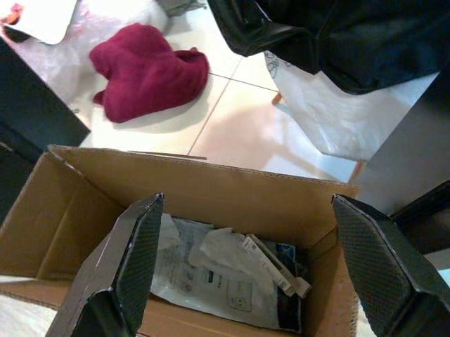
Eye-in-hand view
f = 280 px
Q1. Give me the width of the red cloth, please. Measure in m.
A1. about 0.340 meters

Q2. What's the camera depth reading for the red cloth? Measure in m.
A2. about 0.859 meters

